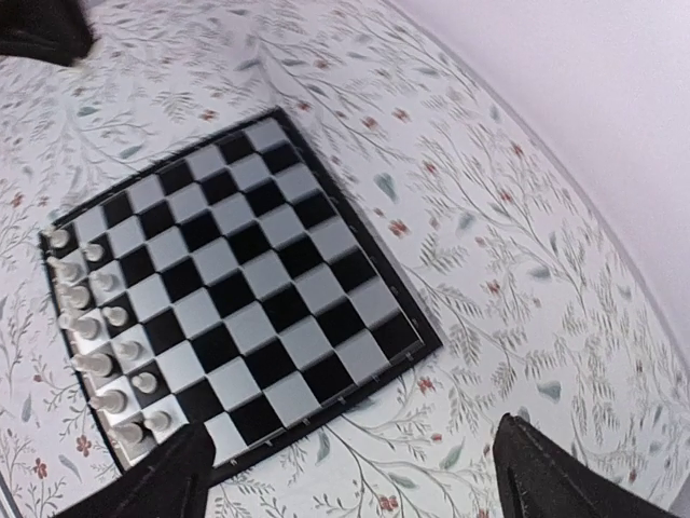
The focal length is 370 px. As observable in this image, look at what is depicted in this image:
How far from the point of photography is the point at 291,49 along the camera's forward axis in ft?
1.345

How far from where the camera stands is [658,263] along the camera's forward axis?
349 millimetres

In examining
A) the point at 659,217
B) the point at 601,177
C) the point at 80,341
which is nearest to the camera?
the point at 80,341

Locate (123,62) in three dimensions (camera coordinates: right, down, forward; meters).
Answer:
(-0.297, -0.258, 0.380)

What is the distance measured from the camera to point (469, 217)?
0.352 m

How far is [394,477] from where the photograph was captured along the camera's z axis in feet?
0.856

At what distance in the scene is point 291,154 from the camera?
1.091 feet

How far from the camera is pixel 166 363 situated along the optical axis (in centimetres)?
25.5

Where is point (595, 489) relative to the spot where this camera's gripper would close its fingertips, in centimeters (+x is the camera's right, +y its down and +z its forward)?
(4.9, -0.5, -4.1)

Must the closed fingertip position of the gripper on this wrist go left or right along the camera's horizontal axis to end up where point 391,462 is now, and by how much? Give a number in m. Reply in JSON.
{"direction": "right", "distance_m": 0.035}

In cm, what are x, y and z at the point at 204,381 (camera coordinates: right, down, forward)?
(-10.8, 9.5, 25.5)

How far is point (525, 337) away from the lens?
31.6cm

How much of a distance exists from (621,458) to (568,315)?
7.06 inches

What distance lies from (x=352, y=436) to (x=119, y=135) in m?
0.384

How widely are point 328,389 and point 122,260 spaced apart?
0.204 m

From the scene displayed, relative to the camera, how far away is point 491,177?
1.226 feet

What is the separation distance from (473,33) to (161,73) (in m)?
0.413

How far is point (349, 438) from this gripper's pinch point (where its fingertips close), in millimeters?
199

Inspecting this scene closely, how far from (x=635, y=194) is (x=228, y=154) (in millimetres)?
455

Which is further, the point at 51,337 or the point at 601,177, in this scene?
the point at 601,177

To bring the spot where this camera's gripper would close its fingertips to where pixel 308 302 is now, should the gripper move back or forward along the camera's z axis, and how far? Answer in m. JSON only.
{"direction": "forward", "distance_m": 0.194}

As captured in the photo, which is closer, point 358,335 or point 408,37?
point 358,335

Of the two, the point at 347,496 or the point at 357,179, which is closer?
the point at 347,496

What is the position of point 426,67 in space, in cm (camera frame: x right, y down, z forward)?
(10.3, -24.4, 42.5)

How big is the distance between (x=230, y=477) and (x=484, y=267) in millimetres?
288

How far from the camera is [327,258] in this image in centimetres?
30.1

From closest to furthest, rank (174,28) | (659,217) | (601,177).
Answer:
(659,217), (601,177), (174,28)
